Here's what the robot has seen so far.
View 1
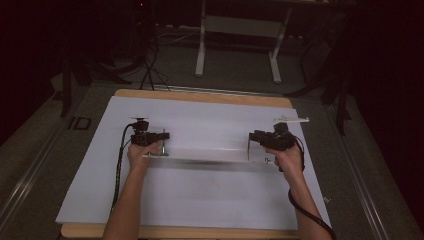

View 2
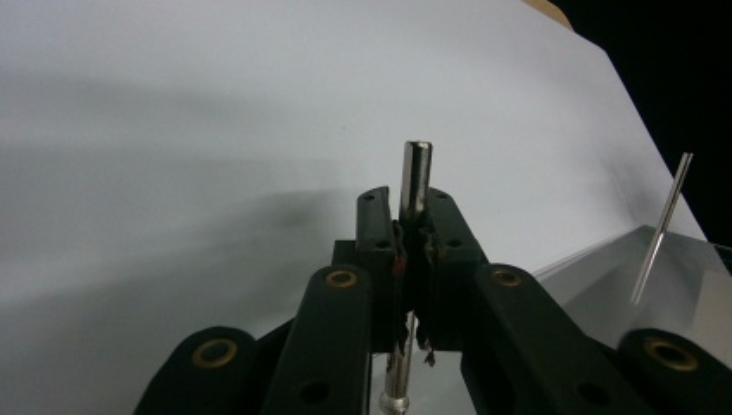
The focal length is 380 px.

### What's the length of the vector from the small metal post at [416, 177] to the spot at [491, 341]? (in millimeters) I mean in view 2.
It's about 38 millimetres.

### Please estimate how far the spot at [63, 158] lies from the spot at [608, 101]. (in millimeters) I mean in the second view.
I'd say 496 millimetres.

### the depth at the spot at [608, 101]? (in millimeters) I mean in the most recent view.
Approximately 424 millimetres.

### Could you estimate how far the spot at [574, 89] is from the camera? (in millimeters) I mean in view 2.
Maybe 356 millimetres.

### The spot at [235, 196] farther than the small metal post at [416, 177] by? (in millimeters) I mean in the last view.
The spot at [235, 196] sits 22 millimetres further back.

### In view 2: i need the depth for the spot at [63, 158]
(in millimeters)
85 millimetres from the camera.

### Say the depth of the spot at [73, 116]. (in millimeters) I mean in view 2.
I'd estimate 89 millimetres.

